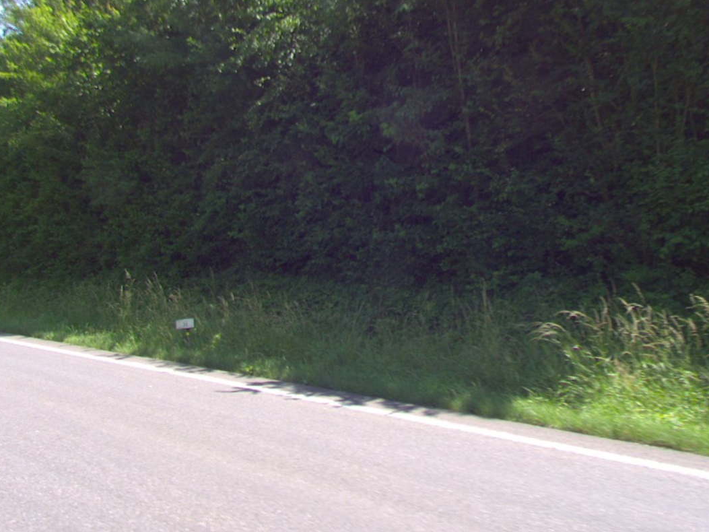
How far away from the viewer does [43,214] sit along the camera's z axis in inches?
869

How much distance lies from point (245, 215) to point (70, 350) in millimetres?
5916

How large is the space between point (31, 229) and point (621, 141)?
65.7ft

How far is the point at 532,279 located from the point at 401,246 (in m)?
2.70

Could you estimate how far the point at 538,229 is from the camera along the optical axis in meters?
11.3

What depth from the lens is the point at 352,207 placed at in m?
13.4

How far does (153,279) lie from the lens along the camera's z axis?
18.1 m

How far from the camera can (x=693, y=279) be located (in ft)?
32.2

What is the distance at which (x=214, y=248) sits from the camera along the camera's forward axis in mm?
16157

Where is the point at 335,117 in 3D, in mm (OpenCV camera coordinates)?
(-374, -2865, 13243)

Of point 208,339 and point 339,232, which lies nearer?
point 208,339

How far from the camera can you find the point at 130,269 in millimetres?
17272

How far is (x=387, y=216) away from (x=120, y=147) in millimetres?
9990

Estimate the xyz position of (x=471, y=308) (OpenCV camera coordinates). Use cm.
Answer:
(190, 66, 1096)

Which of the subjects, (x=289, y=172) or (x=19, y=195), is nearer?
(x=289, y=172)

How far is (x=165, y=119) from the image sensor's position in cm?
1724

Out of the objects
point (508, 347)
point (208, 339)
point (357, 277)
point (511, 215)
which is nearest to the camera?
point (508, 347)

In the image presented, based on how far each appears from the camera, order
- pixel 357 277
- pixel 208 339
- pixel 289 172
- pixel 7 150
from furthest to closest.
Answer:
pixel 7 150 > pixel 289 172 > pixel 357 277 > pixel 208 339

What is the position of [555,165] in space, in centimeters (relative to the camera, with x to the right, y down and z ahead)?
(341, -165, 1137)

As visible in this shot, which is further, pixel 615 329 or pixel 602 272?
pixel 602 272

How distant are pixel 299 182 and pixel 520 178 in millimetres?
4928

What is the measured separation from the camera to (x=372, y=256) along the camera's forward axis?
13.0 metres

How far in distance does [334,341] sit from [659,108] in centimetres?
611
